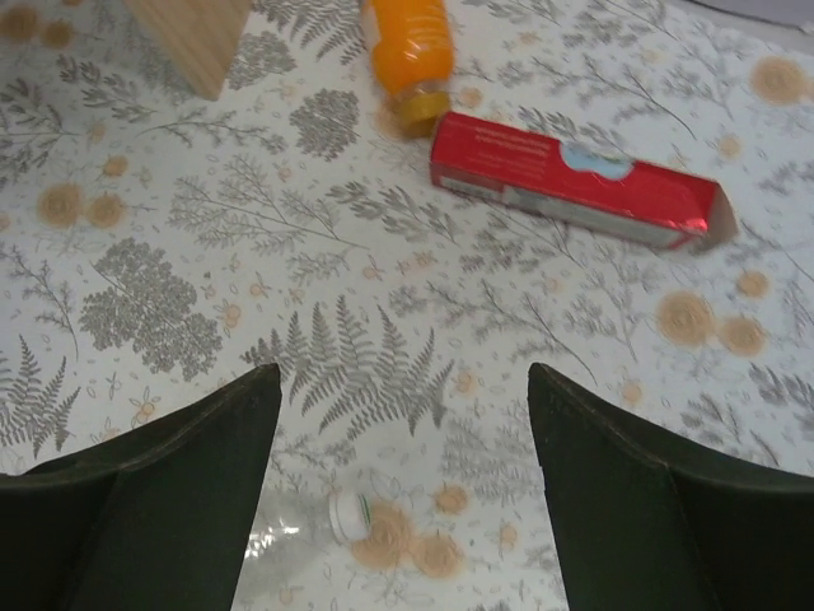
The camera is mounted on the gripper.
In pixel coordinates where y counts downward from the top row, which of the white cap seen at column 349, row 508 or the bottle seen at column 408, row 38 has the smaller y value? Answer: The bottle.
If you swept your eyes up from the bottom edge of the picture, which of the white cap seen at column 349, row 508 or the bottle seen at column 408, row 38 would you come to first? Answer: The white cap.
